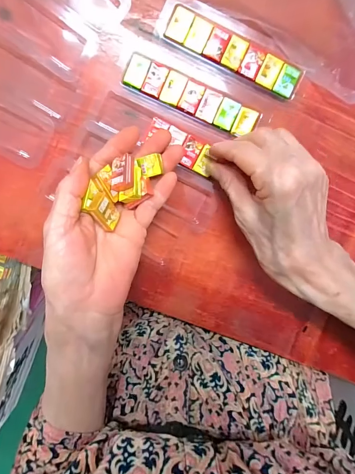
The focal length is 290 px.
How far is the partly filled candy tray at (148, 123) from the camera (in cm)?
25.7
